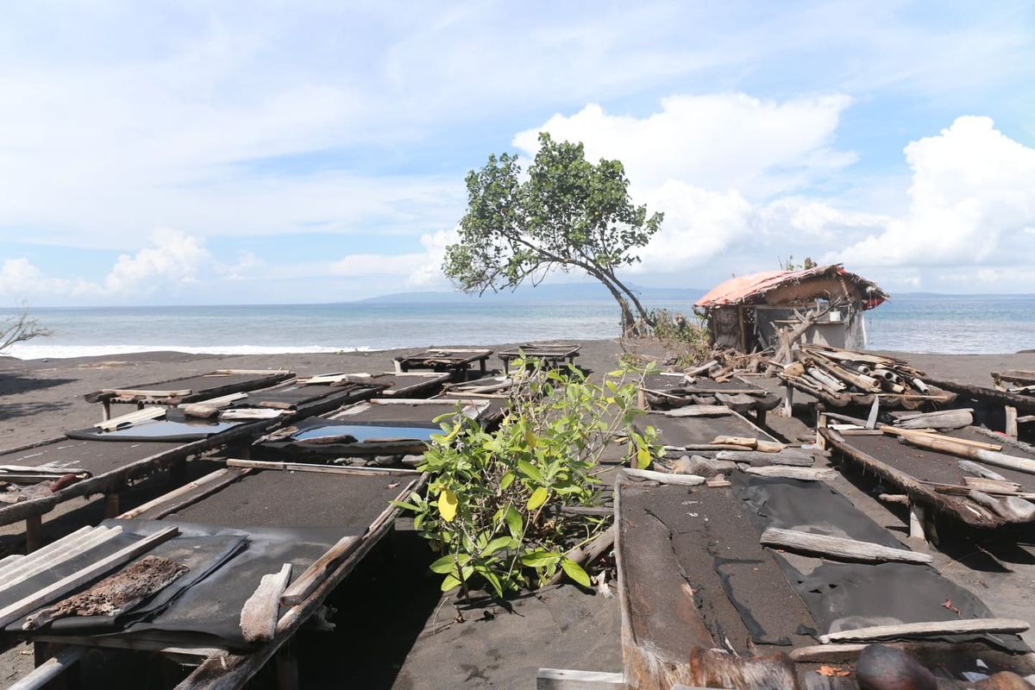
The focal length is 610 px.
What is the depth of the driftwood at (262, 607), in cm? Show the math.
Opposite edges: (284, 563), (262, 641)
Physical size ~ 39.3 cm
Apparent size = sqrt((284 - 262)**2 + (641 - 563)**2) = 81 px
Depth = focal length * physical size / apparent size = 610 * 39.3 / 81 = 296.0 cm
